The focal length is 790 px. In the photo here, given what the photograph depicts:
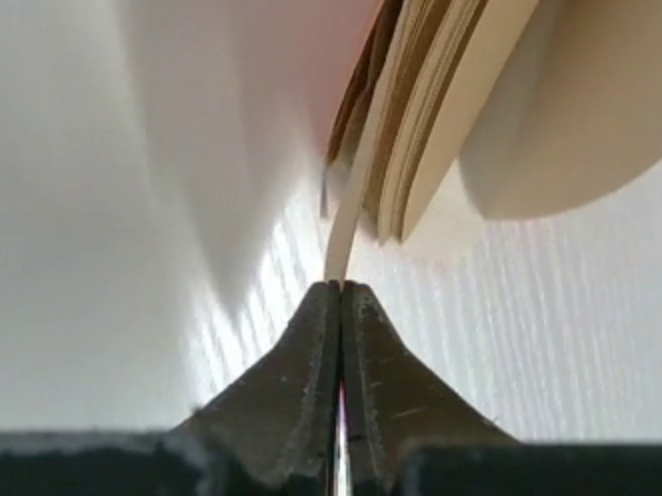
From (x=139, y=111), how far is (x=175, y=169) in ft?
0.054

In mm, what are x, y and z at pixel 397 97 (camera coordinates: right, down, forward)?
(15, -35, 180)

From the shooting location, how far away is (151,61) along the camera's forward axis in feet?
0.626

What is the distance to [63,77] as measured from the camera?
0.185 metres

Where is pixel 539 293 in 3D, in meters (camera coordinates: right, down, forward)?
(0.062, 0.013, 0.234)

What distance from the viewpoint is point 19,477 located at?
0.035m

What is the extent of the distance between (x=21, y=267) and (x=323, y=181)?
0.254 ft

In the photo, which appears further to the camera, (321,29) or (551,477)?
(321,29)

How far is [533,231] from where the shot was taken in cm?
23.2

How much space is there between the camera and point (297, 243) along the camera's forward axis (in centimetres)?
20.8

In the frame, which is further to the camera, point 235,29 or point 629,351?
point 629,351

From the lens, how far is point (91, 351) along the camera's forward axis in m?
0.193

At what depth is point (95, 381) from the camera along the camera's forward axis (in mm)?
194

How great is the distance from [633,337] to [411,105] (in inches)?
4.75

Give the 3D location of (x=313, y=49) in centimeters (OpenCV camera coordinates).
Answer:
(-0.5, -5.2, 20.4)

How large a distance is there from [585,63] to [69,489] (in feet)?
0.602

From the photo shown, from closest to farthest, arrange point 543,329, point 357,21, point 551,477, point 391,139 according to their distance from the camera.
point 551,477 < point 391,139 < point 357,21 < point 543,329

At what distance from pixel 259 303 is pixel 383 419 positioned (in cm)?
12.4

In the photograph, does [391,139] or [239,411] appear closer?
[239,411]

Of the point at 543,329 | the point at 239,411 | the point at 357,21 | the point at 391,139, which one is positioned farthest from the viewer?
the point at 543,329

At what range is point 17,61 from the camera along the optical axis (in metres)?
0.181

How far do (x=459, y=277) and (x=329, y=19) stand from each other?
81 mm

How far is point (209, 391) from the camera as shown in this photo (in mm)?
204
